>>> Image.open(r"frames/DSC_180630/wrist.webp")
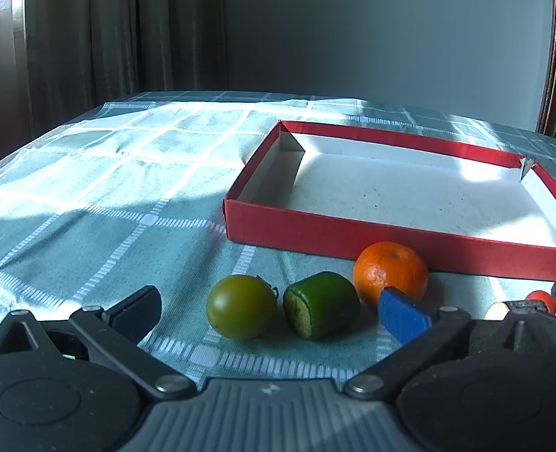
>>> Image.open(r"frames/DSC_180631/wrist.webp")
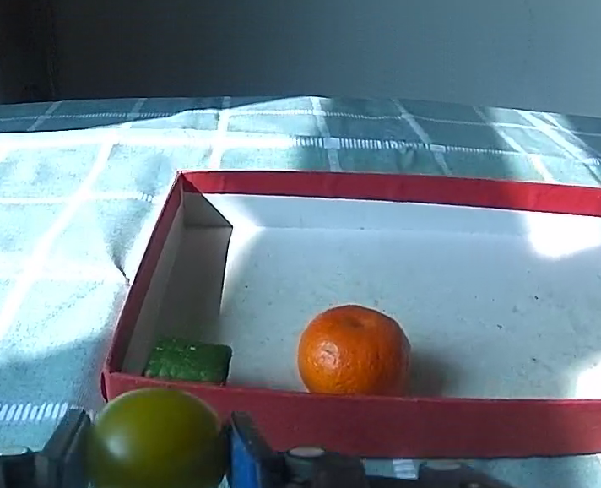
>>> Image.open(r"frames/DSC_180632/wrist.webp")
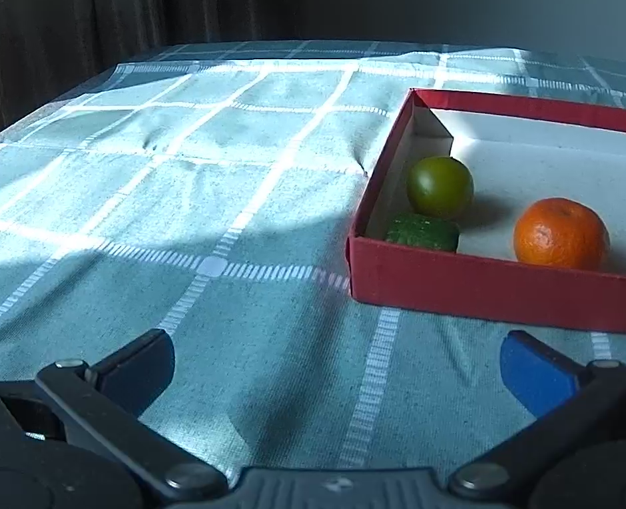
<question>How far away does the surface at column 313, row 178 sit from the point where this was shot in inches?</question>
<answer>12 inches</answer>
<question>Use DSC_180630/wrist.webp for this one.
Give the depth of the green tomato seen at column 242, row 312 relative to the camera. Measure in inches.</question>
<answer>6 inches</answer>
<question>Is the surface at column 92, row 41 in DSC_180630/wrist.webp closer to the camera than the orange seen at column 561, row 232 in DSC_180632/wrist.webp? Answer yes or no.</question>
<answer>no</answer>
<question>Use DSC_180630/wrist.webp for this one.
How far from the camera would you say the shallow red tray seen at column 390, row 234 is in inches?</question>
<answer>8 inches</answer>
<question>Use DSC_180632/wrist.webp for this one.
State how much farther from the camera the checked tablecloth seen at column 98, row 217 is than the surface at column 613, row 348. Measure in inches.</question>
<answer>4 inches</answer>
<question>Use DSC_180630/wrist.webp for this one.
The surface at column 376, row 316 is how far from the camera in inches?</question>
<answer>7 inches</answer>
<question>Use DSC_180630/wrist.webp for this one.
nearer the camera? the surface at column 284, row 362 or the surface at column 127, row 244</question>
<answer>the surface at column 284, row 362</answer>
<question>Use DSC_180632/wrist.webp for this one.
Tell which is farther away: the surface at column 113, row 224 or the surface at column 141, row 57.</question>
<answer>the surface at column 141, row 57</answer>
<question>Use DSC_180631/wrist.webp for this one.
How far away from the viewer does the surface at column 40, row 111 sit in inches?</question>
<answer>23 inches</answer>
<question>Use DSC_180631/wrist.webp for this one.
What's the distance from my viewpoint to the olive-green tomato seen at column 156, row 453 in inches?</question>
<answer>5 inches</answer>
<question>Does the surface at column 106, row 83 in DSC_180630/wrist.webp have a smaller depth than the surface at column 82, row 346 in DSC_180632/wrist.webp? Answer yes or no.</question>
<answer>no</answer>
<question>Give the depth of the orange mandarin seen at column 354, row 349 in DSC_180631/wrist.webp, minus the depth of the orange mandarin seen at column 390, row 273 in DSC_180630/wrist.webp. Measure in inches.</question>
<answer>2 inches</answer>
